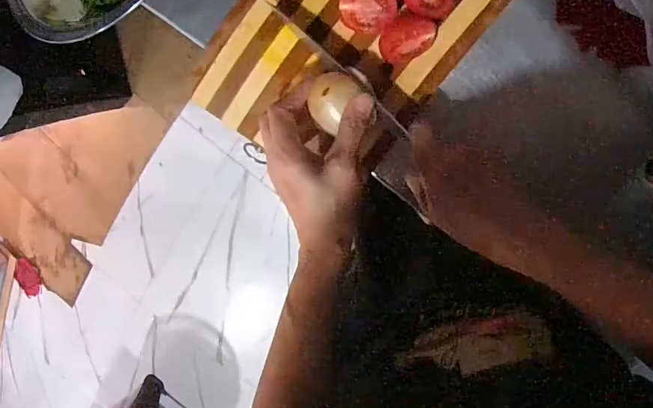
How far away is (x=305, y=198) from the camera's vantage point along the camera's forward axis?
13.33 inches

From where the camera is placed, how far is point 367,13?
0.369 meters

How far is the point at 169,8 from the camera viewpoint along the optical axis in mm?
415

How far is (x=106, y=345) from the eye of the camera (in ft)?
4.809

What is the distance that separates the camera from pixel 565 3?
374 millimetres

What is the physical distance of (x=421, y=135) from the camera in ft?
1.176

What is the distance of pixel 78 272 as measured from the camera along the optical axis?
1.403m

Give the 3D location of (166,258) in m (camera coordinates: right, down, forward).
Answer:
(-0.505, 0.150, 1.368)

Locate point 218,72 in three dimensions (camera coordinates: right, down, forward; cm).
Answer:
(-10.5, -12.5, 41.6)

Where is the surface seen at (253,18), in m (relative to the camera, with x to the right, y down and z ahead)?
(-0.073, -0.172, 0.399)

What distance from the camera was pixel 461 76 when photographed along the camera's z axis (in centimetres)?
39.7

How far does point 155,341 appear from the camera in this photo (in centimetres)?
144.0
